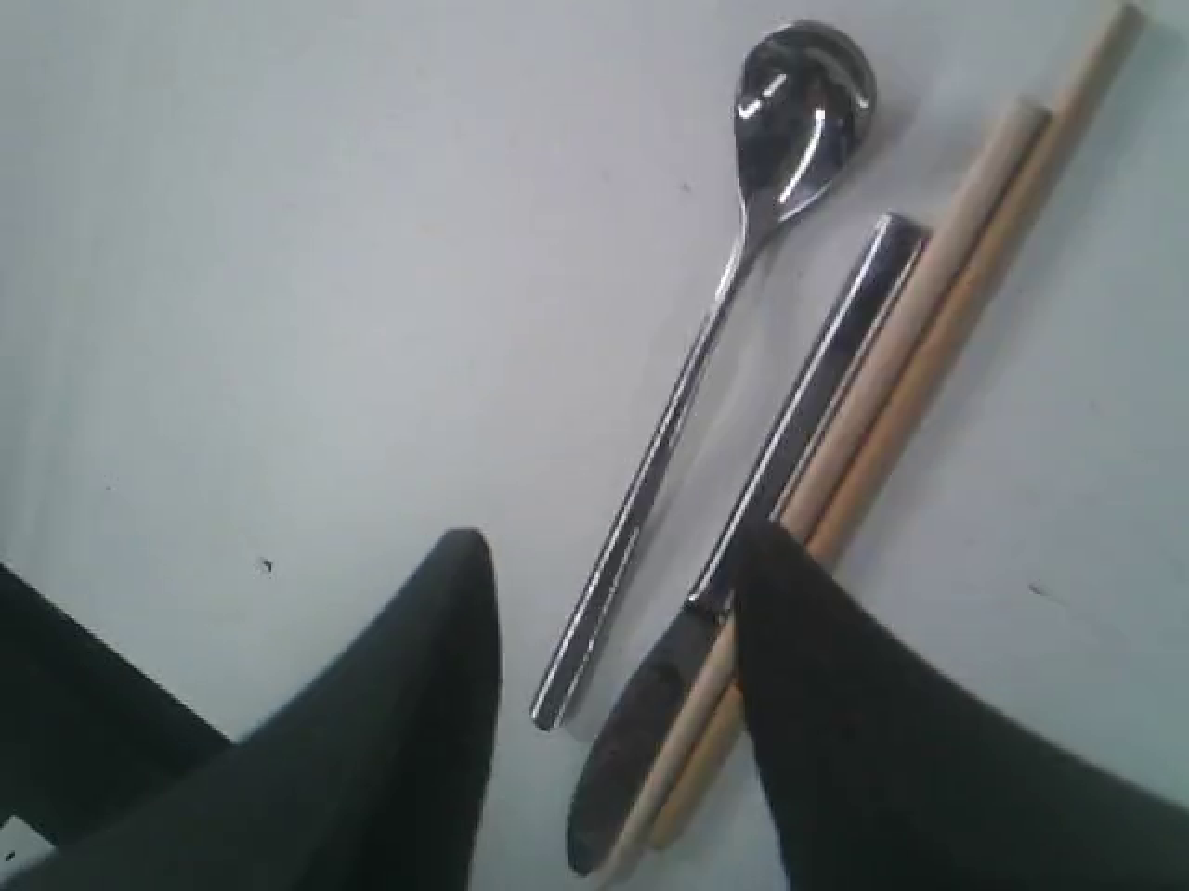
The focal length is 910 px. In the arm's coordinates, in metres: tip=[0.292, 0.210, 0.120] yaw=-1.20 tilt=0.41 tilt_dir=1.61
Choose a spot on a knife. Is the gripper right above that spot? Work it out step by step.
Knife: pixel (799, 427)
Spot straight below the gripper: (769, 434)
Gap right in the image ~ 0.007 m
Gap up in the image ~ 0.002 m
Image right, in the arm's axes = (cos(yaw), sin(yaw)) = (cos(-1.20), sin(-1.20)) = (0.362, -0.932)
Image up, in the arm's axes = (-sin(yaw), cos(yaw)) = (0.932, 0.362)
Move = gap right * image right + gap up * image up = 0.007 * (0.362, -0.932) + 0.002 * (0.932, 0.362) = (0.004, -0.006) m
Goal = tip + move = (0.292, 0.210) + (0.004, -0.006) = (0.296, 0.204) m
Distance to move = sqrt(0.004**2 + (-0.006)**2) = 0.007 m
Lined up (within 0.02 m)? 0.007 < 0.02, so yes
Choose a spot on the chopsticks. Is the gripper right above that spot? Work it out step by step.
Chopsticks: pixel (944, 318)
Spot straight below the gripper: (769, 434)
Gap right in the image ~ 0.038 m
Gap up in the image ~ 0.032 m
Image right, in the arm's axes = (cos(yaw), sin(yaw)) = (cos(-1.20), sin(-1.20)) = (0.362, -0.932)
Image up, in the arm's axes = (-sin(yaw), cos(yaw)) = (0.932, 0.362)
Move = gap right * image right + gap up * image up = 0.038 * (0.362, -0.932) + 0.032 * (0.932, 0.362) = (0.044, -0.024) m
Goal = tip + move = (0.292, 0.210) + (0.044, -0.024) = (0.336, 0.186) m
Distance to move = sqrt(0.044**2 + (-0.024)**2) = 0.050 m
Lined up (within 0.02 m)? 0.050 >= 0.02, so no
